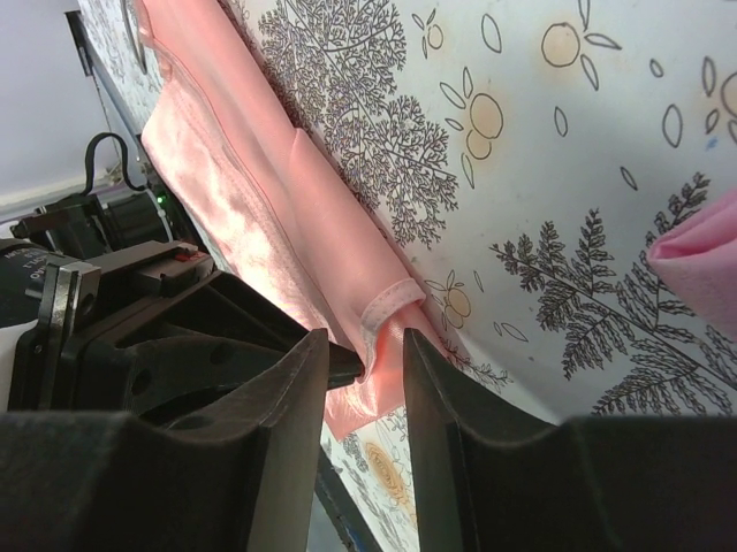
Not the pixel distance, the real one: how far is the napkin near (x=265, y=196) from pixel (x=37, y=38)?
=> 22.9 in
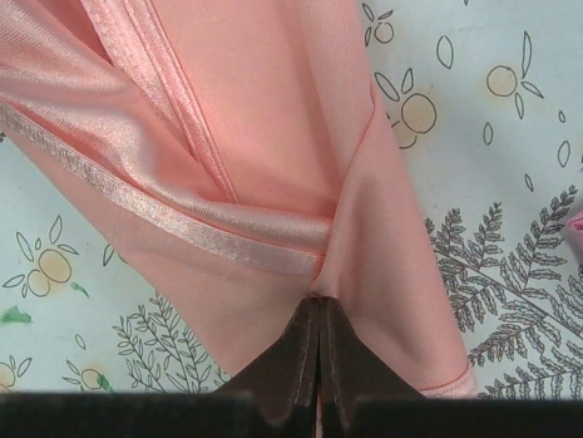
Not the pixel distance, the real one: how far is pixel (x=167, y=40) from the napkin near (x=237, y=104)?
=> 1.0 in
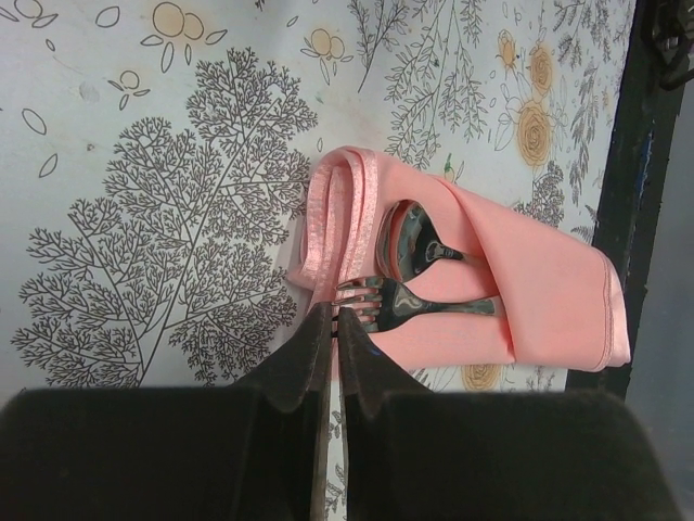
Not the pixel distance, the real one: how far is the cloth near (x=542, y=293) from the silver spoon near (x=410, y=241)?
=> 4.2 in
